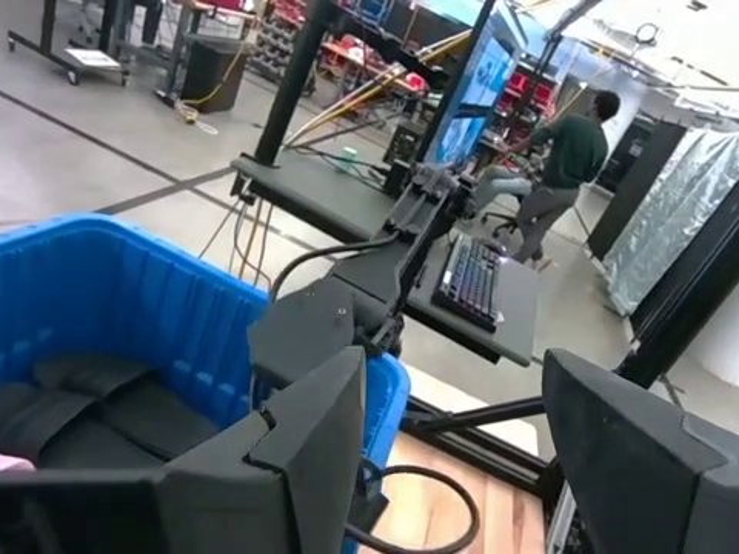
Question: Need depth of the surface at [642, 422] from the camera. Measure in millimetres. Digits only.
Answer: 68

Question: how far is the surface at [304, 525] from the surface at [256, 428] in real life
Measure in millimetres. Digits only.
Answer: 14

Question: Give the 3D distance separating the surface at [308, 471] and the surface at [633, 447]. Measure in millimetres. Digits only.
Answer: 45

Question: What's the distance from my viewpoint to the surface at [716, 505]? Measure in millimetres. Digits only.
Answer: 51

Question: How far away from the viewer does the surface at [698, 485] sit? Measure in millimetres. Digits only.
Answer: 54

